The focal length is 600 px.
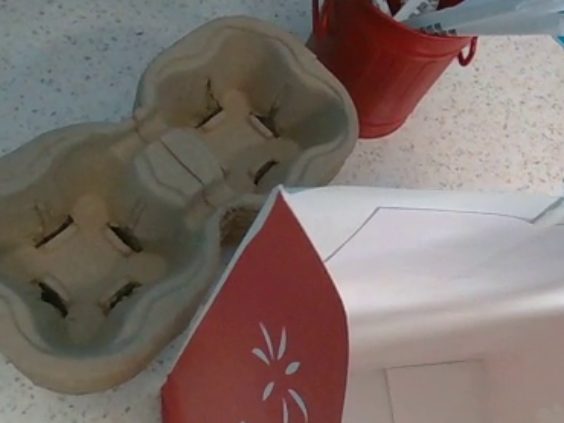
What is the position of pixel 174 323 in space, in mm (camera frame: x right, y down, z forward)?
(-46, 48, 257)

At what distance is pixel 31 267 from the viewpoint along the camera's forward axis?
0.941ft

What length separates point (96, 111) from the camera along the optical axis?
39.0 cm

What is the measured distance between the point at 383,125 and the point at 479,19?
13.8cm

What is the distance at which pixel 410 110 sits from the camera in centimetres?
41.6

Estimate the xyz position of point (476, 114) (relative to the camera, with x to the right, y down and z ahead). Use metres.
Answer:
(0.155, -0.077, 0.465)

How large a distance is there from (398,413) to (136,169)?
18.6 cm

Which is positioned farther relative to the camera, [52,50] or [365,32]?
[52,50]

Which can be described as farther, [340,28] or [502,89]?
[502,89]

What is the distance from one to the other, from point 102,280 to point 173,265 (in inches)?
1.49

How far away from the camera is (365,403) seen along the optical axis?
314mm

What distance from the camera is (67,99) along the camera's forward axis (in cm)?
38.9

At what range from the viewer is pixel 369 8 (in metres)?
0.328

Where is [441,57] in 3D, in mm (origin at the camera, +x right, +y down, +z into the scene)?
(93, -90, 346)

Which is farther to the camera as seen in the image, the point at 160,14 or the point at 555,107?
the point at 555,107

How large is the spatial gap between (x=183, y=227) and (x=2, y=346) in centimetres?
9.0

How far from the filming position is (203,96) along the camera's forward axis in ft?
1.103

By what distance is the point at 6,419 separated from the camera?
0.311m

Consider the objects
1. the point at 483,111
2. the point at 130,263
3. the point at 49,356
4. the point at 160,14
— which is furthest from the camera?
the point at 483,111

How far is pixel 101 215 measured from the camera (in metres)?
0.306

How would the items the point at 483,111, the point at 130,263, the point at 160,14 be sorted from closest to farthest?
the point at 130,263 → the point at 160,14 → the point at 483,111

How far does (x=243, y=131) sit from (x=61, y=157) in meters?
0.111

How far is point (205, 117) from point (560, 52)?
1.145 feet
